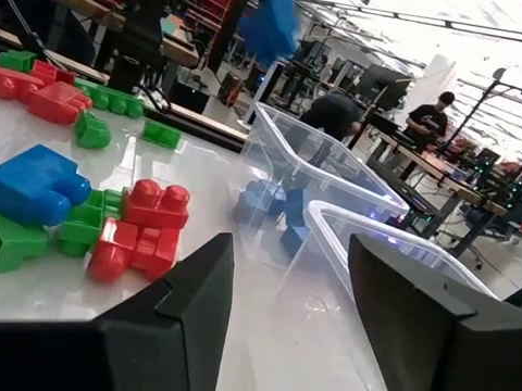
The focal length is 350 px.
lateral gap from the gripper to the red block at pixel (154, 207): left 11.3 cm
the green block at pixel (10, 242) left or right of hand: left
fingertips to the blue block at pixel (34, 188): 24.5 cm
remaining gripper advance to the red block at pixel (154, 207): 23.5 cm
